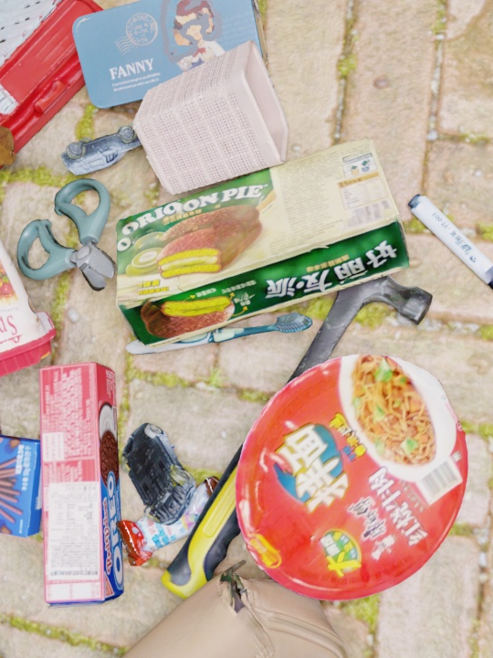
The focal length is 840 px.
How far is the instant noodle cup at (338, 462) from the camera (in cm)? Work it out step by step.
Edges: (350, 354), (350, 600)
Real span ~ 19.2 cm
Span in the image = 600 - 354 = 246 px
Depth = focal length * real span / span in the image = 840 * 19.2 / 246 = 65.6 cm
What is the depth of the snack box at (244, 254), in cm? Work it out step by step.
Edges: (116, 289), (393, 198)
Real span ~ 24.9 cm
Span in the image = sqrt((393 - 116)**2 + (289 - 198)**2) = 292 px
Depth = focal length * real span / span in the image = 840 * 24.9 / 292 = 71.6 cm
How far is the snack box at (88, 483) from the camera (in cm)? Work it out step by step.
Edges: (74, 363), (85, 604)
Real span ~ 21.4 cm
Span in the image = sqrt((85 - 74)**2 + (604 - 363)**2) = 241 px
Depth = focal length * real span / span in the image = 840 * 21.4 / 241 = 74.6 cm
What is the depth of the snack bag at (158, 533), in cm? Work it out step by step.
Edges: (118, 528), (218, 479)
Real span ~ 9.7 cm
Span in the image = sqrt((218 - 118)**2 + (528 - 479)**2) = 111 px
Depth = focal length * real span / span in the image = 840 * 9.7 / 111 = 73.4 cm
